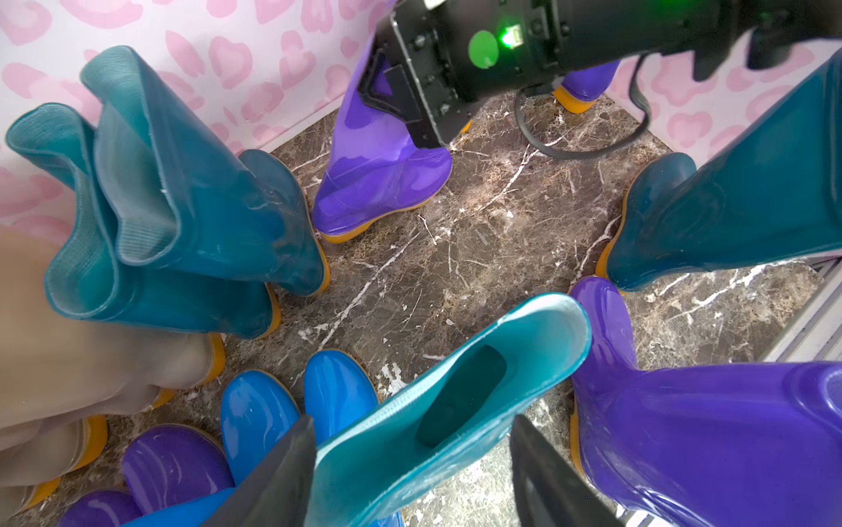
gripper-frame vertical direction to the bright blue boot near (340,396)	Down.
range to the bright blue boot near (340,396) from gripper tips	0.29 m.
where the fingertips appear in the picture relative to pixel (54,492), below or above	Above.
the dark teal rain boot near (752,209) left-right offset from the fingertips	Right: 0.28 m.
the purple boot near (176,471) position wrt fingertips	Left: 0.27 m, down: 0.27 m and forward: 0.14 m.
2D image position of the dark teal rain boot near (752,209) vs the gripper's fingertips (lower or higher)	Higher.
